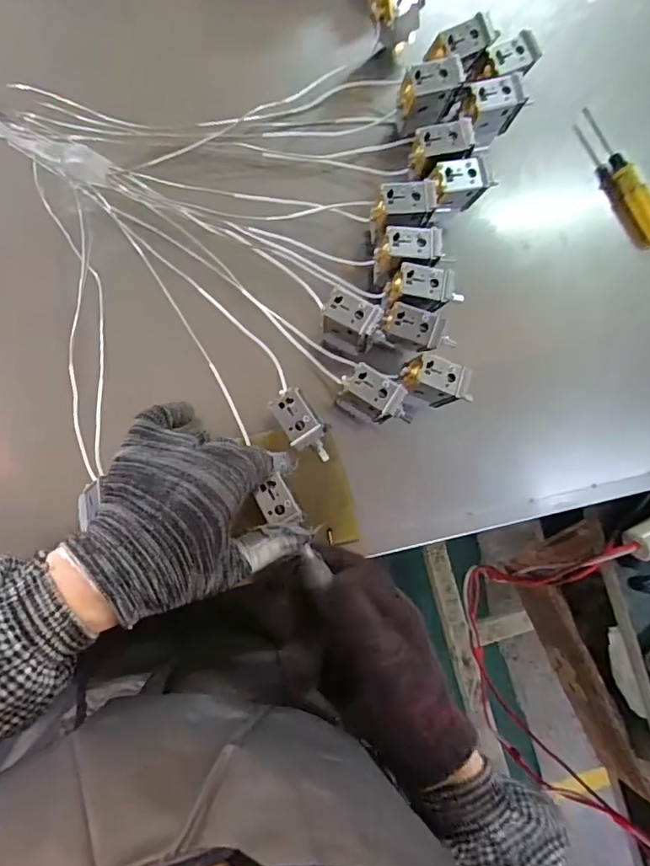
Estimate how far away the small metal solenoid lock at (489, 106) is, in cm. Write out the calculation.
Edge pixels: (486, 79), (486, 147)
Physical size ≈ 5.1 cm
Apparent size = 147 − 79 = 68 px
Focal length ≈ 530 px
Distance = focal length × physical size ÷ apparent size = 530 × 5.1 ÷ 68 = 39.8 cm
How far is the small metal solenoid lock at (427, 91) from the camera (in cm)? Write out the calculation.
Edge pixels: (457, 56), (401, 135)
Physical size ≈ 7.5 cm
Apparent size = √((457 − 401)² + (135 − 56)²) = 97 px
Distance = focal length × physical size ÷ apparent size = 530 × 7.5 ÷ 97 = 41.0 cm
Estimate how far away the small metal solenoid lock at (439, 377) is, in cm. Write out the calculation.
Edge pixels: (398, 377), (471, 377)
Physical size ≈ 5.1 cm
Apparent size = 471 − 398 = 73 px
Distance = focal length × physical size ÷ apparent size = 530 × 5.1 ÷ 73 = 37.0 cm
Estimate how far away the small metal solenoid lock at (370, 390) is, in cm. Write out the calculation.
Edge pixels: (341, 380), (404, 414)
Physical size ≈ 5.0 cm
Apparent size = √((404 − 341)² + (414 − 380)²) = 72 px
Distance = focal length × physical size ÷ apparent size = 530 × 5.0 ÷ 72 = 36.8 cm
